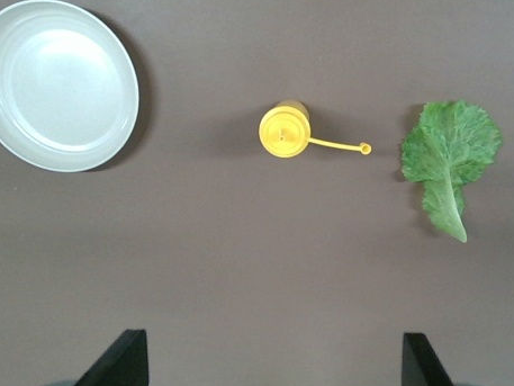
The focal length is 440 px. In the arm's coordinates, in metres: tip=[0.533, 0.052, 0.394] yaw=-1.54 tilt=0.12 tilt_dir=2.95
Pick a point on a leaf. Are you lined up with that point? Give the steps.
Leaf: pixel (456, 140)
Spot straight below the gripper: (304, 159)
Offset right in the image ≈ 0.184 m
Offset up in the image ≈ 0.025 m
Image right, in the arm's axes = (cos(yaw), sin(yaw)) = (cos(-1.54), sin(-1.54)) = (0.031, -1.000)
Image up, in the arm's axes = (-sin(yaw), cos(yaw)) = (1.000, 0.031)
Move = offset right · image right + offset up · image up = 0.184 · (0.031, -1.000) + 0.025 · (1.000, 0.031) = (0.031, -0.183) m
New position = tip + move = (0.533, 0.052) + (0.031, -0.183) = (0.564, -0.131) m
Length of the move = √(0.031² + (-0.183)²) = 0.186 m
Lined up (within 0.02 m)? 0.186 ≥ 0.02, so no
